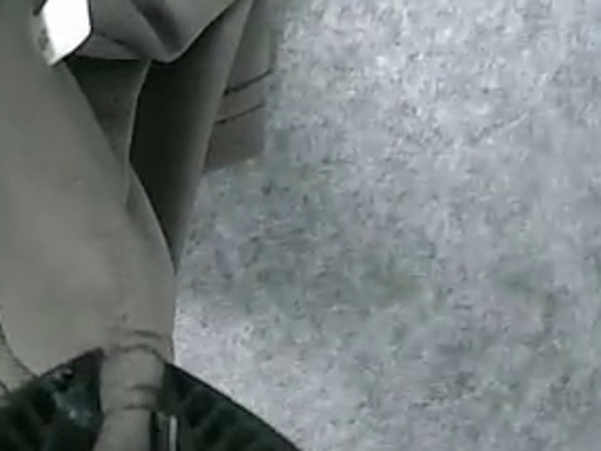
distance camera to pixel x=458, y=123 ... 10.3 in
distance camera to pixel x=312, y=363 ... 10.4 in
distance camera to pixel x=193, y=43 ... 9.0 in
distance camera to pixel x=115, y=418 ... 4.8 in
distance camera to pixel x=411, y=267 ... 10.5 in
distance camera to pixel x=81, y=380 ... 4.9 in
